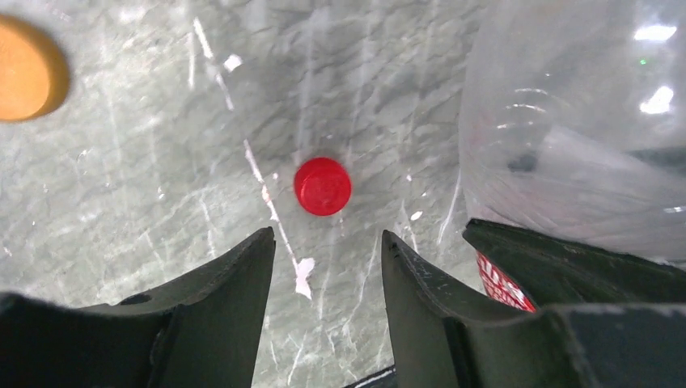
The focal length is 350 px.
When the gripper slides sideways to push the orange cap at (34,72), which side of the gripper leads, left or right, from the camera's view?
left
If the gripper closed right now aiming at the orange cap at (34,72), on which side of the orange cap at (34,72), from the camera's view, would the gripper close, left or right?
right
